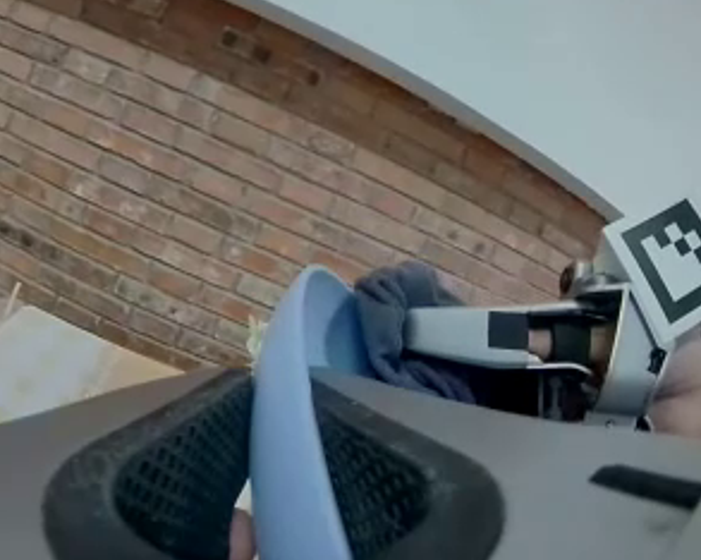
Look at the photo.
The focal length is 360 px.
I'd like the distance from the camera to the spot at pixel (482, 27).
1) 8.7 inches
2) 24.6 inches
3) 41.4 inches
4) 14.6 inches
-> 2
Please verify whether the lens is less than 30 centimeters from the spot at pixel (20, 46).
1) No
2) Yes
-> 1
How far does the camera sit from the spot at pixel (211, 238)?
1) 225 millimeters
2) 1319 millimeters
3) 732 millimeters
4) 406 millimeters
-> 3
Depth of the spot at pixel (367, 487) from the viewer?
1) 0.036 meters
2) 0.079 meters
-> 2
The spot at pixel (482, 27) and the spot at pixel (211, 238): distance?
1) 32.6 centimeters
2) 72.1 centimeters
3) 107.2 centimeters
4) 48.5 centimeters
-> 2
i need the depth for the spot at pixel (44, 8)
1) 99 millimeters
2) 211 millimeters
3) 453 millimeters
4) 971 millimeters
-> 3
